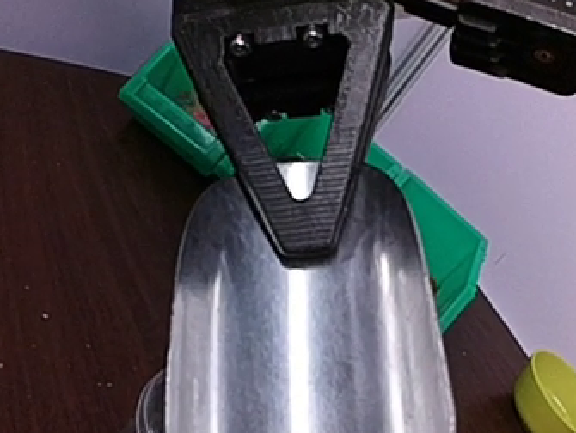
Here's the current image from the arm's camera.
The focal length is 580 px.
**Question:** Is point x=511, y=19 farther from the camera than point x=258, y=356? True or false?
**Answer:** true

**Question:** Point x=530, y=57 is how far from the camera? Measure in inches. Roughly is fine.
**Answer:** Around 7 inches.

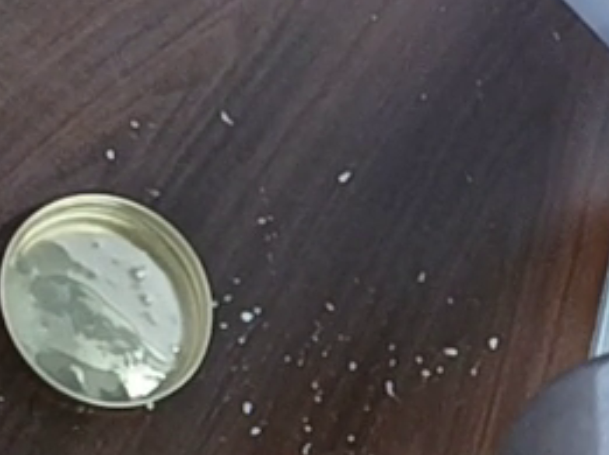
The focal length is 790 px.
**Question:** Is point x=187, y=446 farther from the camera than point x=509, y=115? True or false?
**Answer:** false

**Question:** Point x=206, y=355 is how far from the camera? Measure in inches. Roughly is fine.
**Answer:** Around 12 inches.

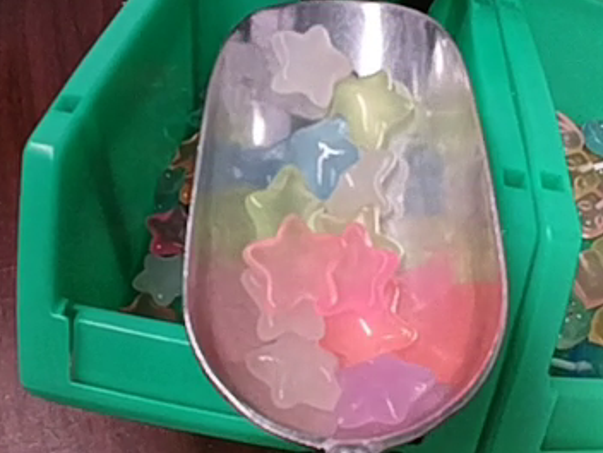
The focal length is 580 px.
**Question:** Is point x=415, y=86 farther from the camera than point x=425, y=321? True or false?
**Answer:** true

**Question:** Point x=389, y=242 is how far from the camera? Measure in inches. Roughly is fine.
**Answer:** Around 4 inches.

